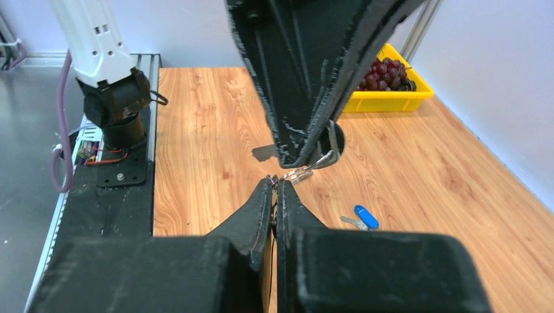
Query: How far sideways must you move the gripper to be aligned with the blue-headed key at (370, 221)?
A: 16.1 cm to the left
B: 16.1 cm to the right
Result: B: 16.1 cm to the right
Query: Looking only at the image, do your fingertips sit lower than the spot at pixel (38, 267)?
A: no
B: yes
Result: A: no
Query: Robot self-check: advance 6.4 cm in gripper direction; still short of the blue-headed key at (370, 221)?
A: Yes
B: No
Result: A: Yes
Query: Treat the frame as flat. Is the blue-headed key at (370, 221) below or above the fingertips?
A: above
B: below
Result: B: below
